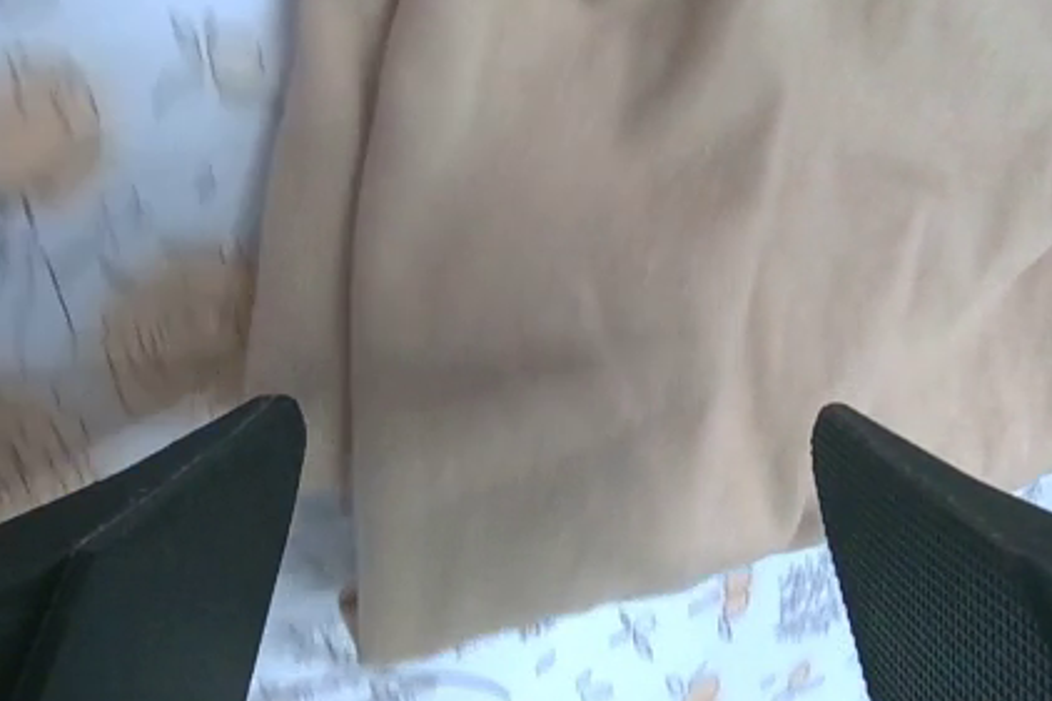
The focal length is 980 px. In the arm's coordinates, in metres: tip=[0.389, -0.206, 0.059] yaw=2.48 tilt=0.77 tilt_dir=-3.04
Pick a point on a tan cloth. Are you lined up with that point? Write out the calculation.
Tan cloth: pixel (746, 26)
Going straight down, the gripper lands at: (482, 375)
Offset right in the image: about 0.056 m
Offset up in the image: about 0.054 m
Image right, in the arm's axes = (cos(yaw), sin(yaw)) = (cos(2.48), sin(2.48)) = (-0.789, 0.614)
Image up, in the arm's axes = (-sin(yaw), cos(yaw)) = (-0.614, -0.789)
Move = offset right * image right + offset up * image up = 0.056 * (-0.789, 0.614) + 0.054 * (-0.614, -0.789) = (-0.077, -0.008) m
New position = tip + move = (0.389, -0.206) + (-0.077, -0.008) = (0.312, -0.214) m
Distance to move = sqrt((-0.077)^2 + (-0.008)^2) = 0.077 m
Lined up (within 0.02 m)? 0.077 >= 0.02, so no
